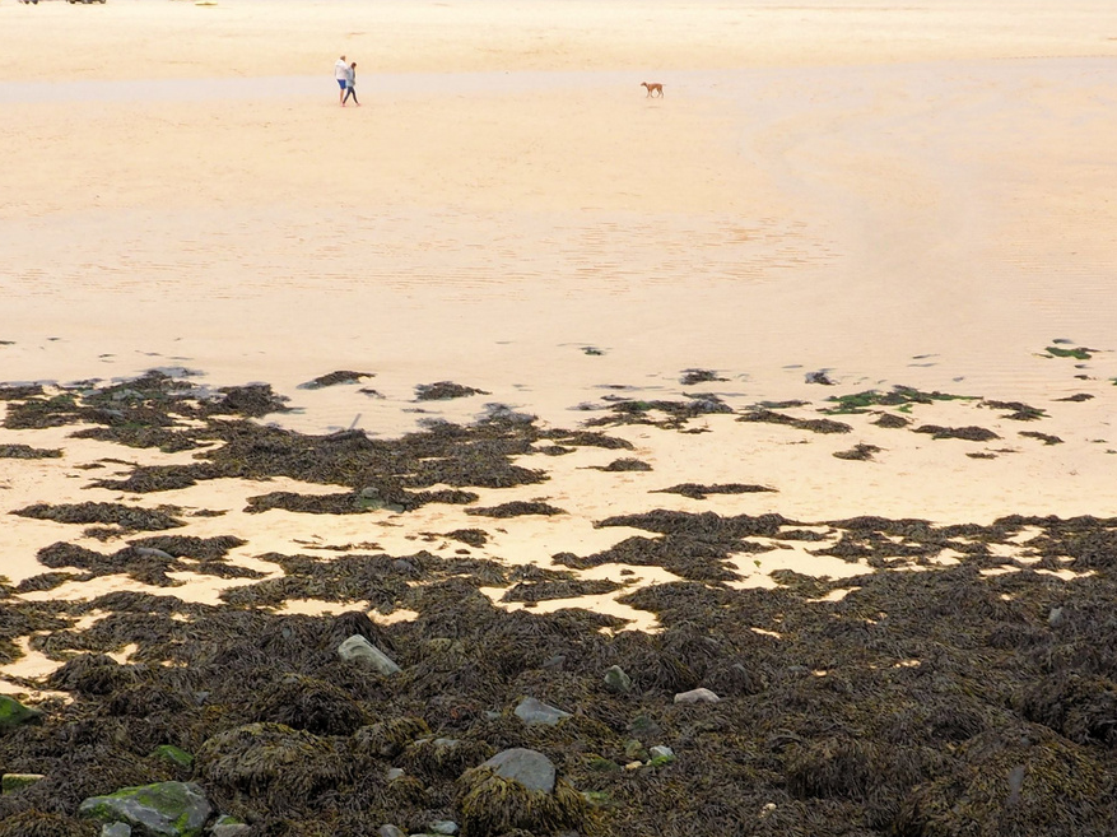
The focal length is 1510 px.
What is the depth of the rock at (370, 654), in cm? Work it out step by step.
Edges: (339, 643), (400, 668)
True size: about 34.5 cm
Size in pixels = sqrt((400 - 339)^2 + (668 - 643)^2) = 66 px
Distance from the camera = focal length * true size / size in pixels = 1510 * 34.5 / 66 = 789.3 cm
